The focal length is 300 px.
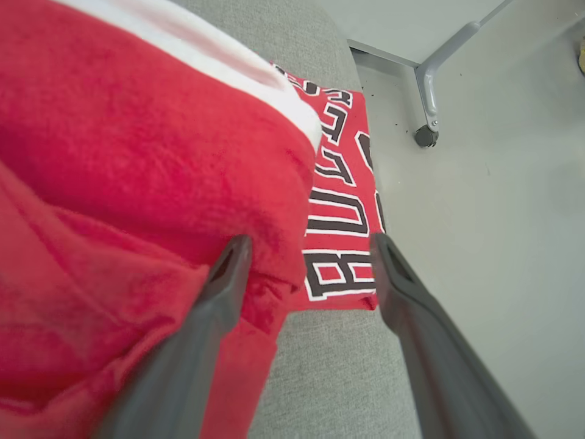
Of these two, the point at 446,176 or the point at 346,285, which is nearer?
the point at 346,285

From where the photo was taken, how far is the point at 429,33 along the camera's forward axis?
2.342 feet

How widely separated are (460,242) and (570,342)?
618 millimetres

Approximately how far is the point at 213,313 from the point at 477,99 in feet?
4.399

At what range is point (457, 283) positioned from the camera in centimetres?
79.6

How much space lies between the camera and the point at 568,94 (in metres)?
1.611

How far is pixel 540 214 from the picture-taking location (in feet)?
3.616

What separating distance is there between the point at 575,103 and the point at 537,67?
1.281ft

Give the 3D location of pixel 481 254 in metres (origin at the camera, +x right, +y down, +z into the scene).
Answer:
(0.559, 0.105, 0.872)

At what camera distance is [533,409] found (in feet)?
2.647

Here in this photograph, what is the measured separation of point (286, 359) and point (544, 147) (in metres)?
1.623

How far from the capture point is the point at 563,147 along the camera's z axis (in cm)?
137.2

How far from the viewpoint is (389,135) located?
815 millimetres

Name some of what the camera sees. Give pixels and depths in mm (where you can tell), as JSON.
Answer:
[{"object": "caster", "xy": [426, 134], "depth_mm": 833}, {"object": "garment", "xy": [91, 183]}]

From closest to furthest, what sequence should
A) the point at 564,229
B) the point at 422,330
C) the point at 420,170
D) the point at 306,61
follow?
the point at 422,330 → the point at 306,61 → the point at 420,170 → the point at 564,229

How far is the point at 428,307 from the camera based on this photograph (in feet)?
0.248

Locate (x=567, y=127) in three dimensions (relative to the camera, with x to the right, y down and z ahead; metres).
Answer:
(1.416, -0.472, 1.466)

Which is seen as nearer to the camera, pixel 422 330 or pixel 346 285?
pixel 422 330
